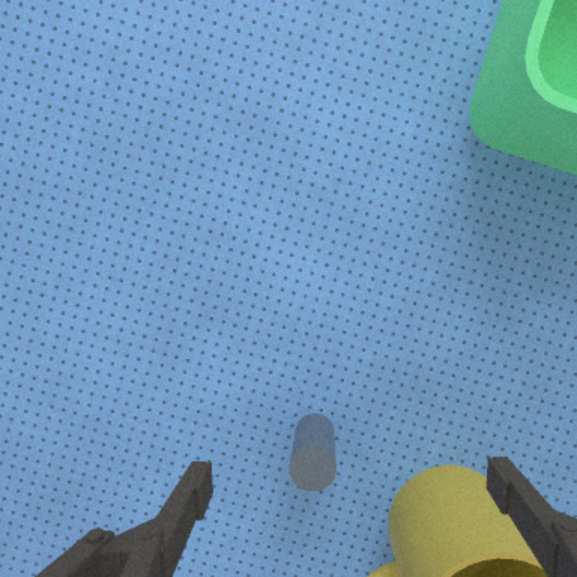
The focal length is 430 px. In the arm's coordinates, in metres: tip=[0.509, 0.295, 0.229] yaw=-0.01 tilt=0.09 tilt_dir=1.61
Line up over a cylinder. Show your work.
Cylinder: at (313, 453)
Spot straight below the gripper: (338, 378)
Error right in the image: about -0.017 m
Error up in the image: about -0.028 m
Image right, in the arm's axes = (cos(yaw), sin(yaw)) = (cos(-0.01), sin(-0.01)) = (1.000, -0.010)
Image up, in the arm's axes = (-sin(yaw), cos(yaw)) = (0.010, 1.000)
Move = error right * image right + error up * image up = -0.017 * (1.000, -0.010) + (-0.028) * (0.010, 1.000) = (-0.017, -0.028) m
Target = tip + move = (0.509, 0.295) + (-0.017, -0.028) = (0.492, 0.267) m
Length of the move = sqrt((-0.017)^2 + (-0.028)^2) = 0.033 m
Lined up already (within 0.02 m)? 0.033 >= 0.02, so no
